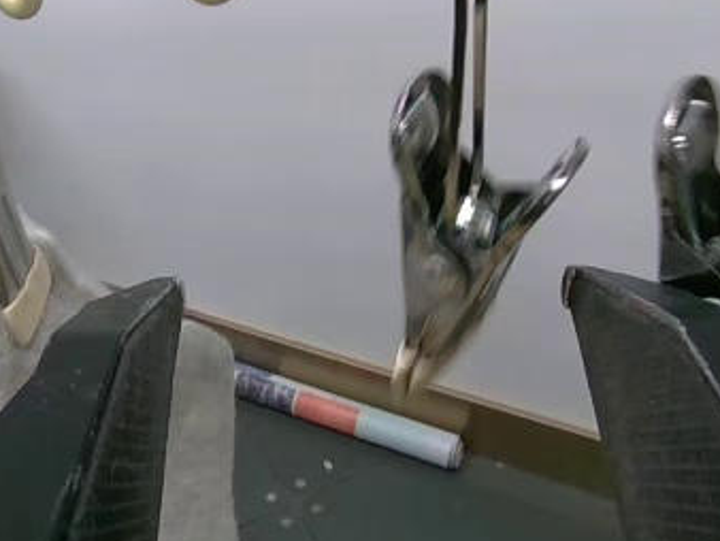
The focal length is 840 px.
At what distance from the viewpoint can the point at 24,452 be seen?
0.218ft

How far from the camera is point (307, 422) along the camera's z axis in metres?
1.24

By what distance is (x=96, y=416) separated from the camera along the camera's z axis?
0.07 metres

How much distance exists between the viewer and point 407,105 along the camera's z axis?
0.492ft

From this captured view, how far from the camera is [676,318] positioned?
0.08 m

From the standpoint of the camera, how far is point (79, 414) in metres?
0.07

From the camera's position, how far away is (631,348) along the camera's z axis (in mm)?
94

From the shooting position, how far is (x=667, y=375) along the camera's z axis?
0.08 metres

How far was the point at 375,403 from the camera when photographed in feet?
4.06
